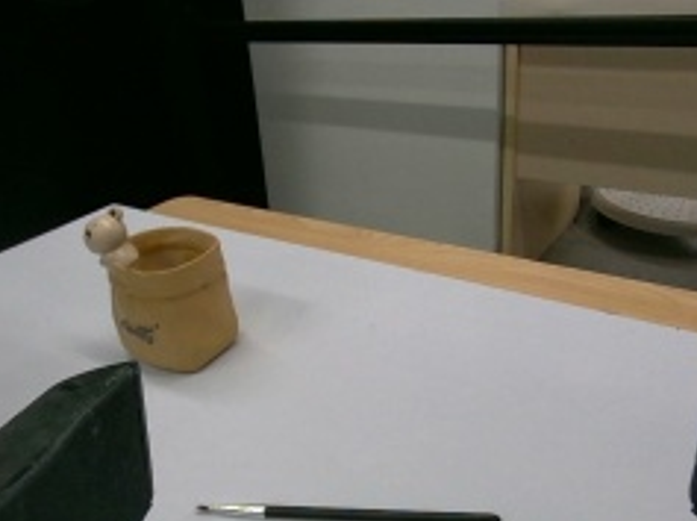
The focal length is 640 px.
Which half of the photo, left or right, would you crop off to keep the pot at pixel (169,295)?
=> right
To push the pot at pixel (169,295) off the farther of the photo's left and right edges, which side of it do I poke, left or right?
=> left
